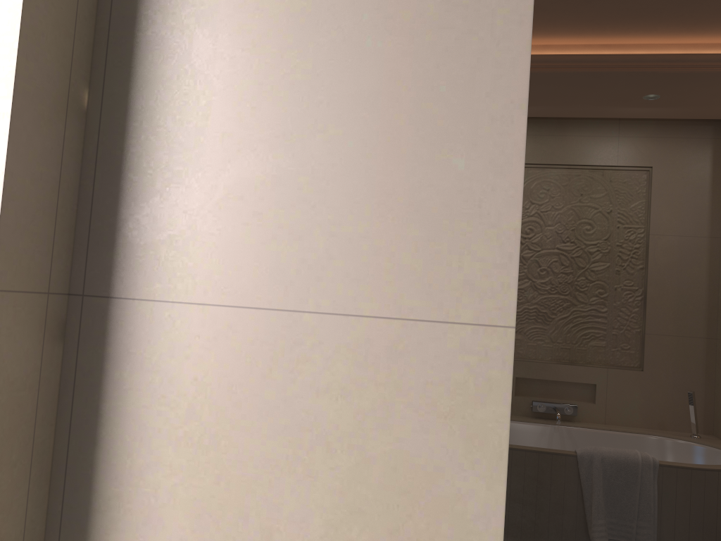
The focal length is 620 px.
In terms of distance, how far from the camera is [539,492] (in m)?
3.05

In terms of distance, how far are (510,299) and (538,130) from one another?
389cm

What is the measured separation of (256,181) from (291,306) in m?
0.14

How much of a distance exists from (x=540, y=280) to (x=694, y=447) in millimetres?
1331

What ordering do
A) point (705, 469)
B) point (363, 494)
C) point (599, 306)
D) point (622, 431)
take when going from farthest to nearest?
1. point (599, 306)
2. point (622, 431)
3. point (705, 469)
4. point (363, 494)

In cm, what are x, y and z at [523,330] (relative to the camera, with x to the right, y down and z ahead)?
(109, 40, 417)

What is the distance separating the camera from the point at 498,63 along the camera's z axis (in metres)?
0.62

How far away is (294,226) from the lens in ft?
2.12

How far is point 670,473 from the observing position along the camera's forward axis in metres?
2.95

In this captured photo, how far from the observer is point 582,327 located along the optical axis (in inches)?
161

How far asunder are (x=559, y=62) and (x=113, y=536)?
10.7 feet

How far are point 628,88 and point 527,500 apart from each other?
90.0 inches

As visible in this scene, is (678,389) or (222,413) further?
(678,389)

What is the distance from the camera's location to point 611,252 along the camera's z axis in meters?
4.10

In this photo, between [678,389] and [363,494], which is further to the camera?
[678,389]

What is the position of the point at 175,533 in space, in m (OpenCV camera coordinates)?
(-0.19, 0.27, 0.65)

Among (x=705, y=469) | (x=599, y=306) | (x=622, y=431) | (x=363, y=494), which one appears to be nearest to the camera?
(x=363, y=494)

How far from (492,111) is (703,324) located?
3.93 metres

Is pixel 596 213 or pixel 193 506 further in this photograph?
pixel 596 213

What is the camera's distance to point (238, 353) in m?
0.65

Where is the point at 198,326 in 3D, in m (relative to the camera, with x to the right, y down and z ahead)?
(-0.17, 0.06, 0.66)

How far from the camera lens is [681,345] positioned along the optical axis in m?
3.96

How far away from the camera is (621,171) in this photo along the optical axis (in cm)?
412
